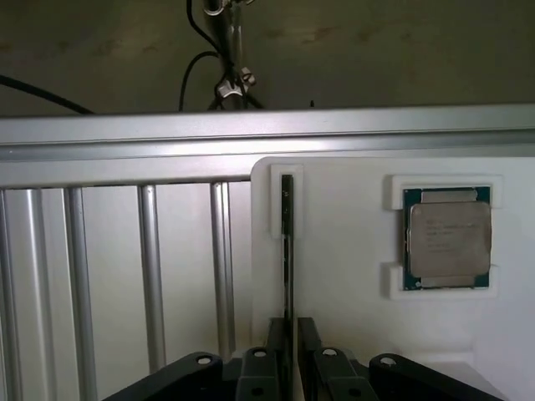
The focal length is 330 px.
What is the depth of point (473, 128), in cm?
18.4
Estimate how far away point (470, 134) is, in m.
0.185
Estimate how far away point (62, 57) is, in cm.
100.1
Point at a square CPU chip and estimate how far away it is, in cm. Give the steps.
Pixel: (446, 220)
Endpoints: (446, 188), (448, 287)
Size in pixels = sqrt((448 - 446)^2 + (287 - 188)^2) = 99 px
Actual size: about 5.1 cm
Depth = focal length * actual size / size in pixels = 330 * 5.1 / 99 = 17.0 cm
